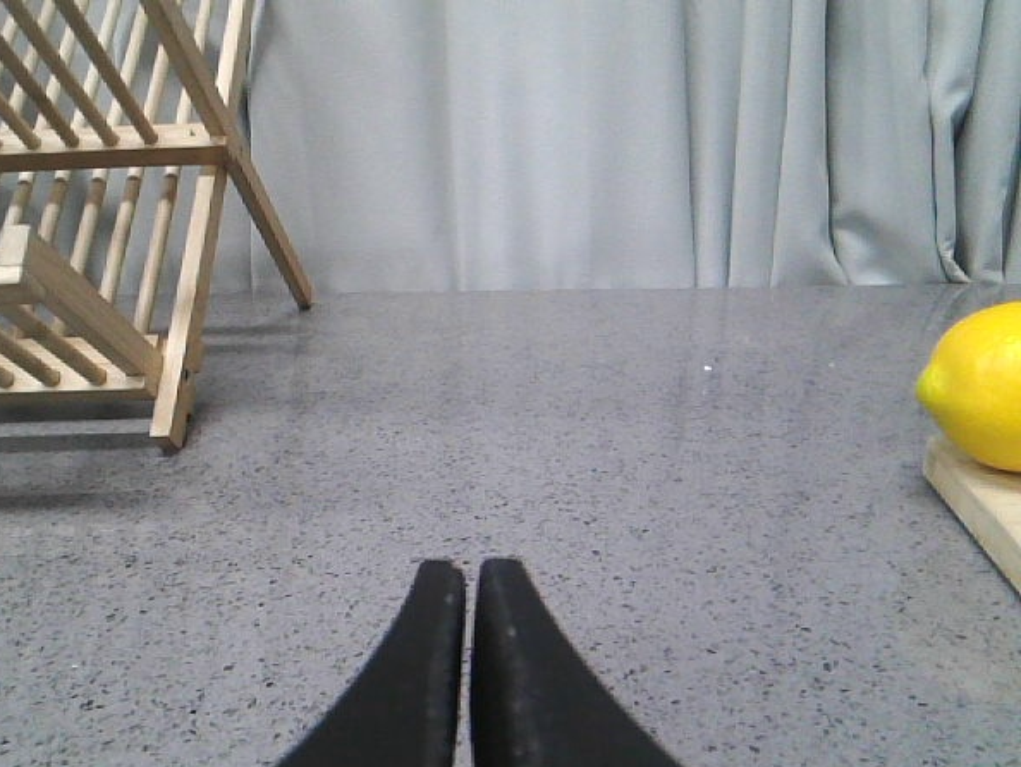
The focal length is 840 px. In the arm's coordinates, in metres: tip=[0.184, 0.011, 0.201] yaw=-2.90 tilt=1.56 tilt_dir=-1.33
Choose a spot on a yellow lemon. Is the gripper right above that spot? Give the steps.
Yellow lemon: at (970, 386)
Spot straight below the gripper: below the image
Gap right in the image ≈ 0.175 m
Gap up in the image ≈ 0.178 m
Image right, in the arm's axes = (cos(yaw), sin(yaw)) = (cos(-2.90), sin(-2.90)) = (-0.971, -0.239)
Image up, in the arm's axes = (-sin(yaw), cos(yaw)) = (0.239, -0.971)
Move = gap right × image right + gap up × image up = 0.175 × (-0.971, -0.239) + 0.178 × (0.239, -0.971) = (-0.127, -0.215) m
New position = tip + move = (0.184, 0.011) + (-0.127, -0.215) = (0.057, -0.204) m
Length of the move = √((-0.127)² + (-0.215)²) = 0.250 m
Lined up (within 0.02 m)? 0.250 ≥ 0.02, so no
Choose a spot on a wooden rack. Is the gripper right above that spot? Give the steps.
Wooden rack: at (21, 258)
Spot straight below the gripper: below the image
Gap right in the image ≈ -0.159 m
Gap up in the image ≈ 0.208 m
Image right, in the arm's axes = (cos(yaw), sin(yaw)) = (cos(-2.90), sin(-2.90)) = (-0.971, -0.239)
Image up, in the arm's axes = (-sin(yaw), cos(yaw)) = (0.239, -0.971)
Move = gap right × image right + gap up × image up = -0.159 × (-0.971, -0.239) + 0.208 × (0.239, -0.971) = (0.204, -0.164) m
New position = tip + move = (0.184, 0.011) + (0.204, -0.164) = (0.388, -0.153) m
Length of the move = √(0.204² + (-0.164)²) = 0.262 m
Lined up (within 0.02 m)? 0.262 ≥ 0.02, so no
